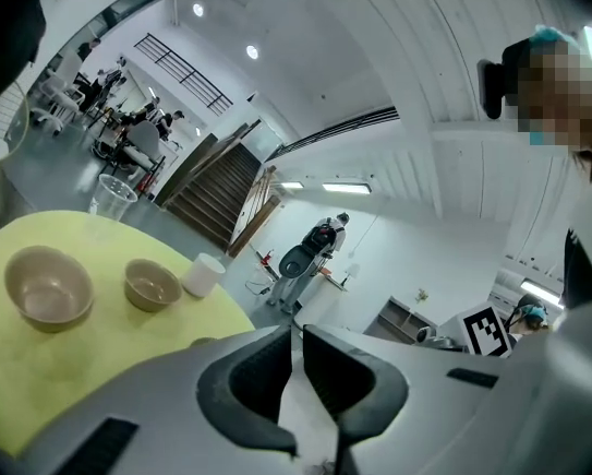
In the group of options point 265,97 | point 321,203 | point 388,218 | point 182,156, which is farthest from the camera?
point 265,97

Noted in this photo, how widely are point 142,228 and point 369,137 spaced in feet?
8.919

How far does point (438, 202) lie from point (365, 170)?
1.295 m

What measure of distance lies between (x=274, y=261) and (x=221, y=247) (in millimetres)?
1480

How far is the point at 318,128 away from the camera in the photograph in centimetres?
579.2

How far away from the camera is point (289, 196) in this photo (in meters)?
5.371

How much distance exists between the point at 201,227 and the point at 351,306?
8.210 feet

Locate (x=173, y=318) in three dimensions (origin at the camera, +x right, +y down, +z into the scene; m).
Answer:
(-0.234, 0.152, 0.252)

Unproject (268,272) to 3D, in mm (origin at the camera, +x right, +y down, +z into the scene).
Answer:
(-616, 787, 3637)

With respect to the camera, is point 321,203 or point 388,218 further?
point 321,203

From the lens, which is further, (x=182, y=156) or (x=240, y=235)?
(x=240, y=235)

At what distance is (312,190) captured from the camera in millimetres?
4714

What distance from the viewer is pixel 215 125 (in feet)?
6.488

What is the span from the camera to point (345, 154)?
2.419 metres

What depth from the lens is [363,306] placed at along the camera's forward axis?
189.3 cm

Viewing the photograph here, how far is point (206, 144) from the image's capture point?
199.6 centimetres

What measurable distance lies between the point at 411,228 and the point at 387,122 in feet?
4.783

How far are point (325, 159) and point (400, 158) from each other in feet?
4.427

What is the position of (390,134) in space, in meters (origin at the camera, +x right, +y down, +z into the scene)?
(1.057, -1.158, 1.550)

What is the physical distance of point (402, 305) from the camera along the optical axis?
5.206 feet

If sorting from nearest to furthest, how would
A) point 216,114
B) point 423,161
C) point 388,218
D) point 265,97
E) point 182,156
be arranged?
1. point 423,161
2. point 182,156
3. point 388,218
4. point 216,114
5. point 265,97

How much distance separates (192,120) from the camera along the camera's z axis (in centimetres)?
464.5
